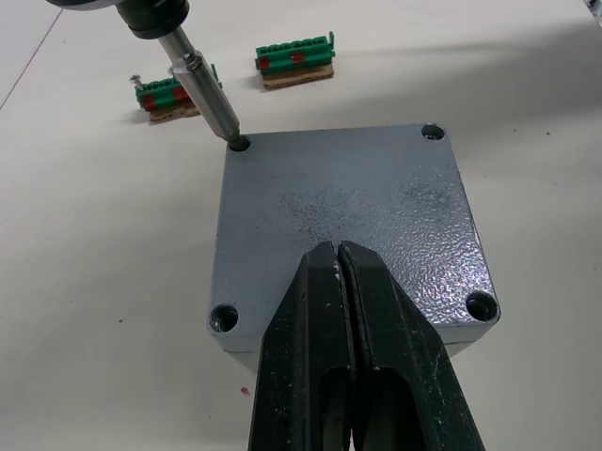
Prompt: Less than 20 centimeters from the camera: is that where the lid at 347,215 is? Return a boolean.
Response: true

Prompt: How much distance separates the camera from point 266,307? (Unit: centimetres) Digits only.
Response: 9.4

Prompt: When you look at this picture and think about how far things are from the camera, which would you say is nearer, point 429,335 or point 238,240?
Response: point 429,335

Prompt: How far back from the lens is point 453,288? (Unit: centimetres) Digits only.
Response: 9.5

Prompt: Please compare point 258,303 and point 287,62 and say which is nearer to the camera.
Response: point 258,303

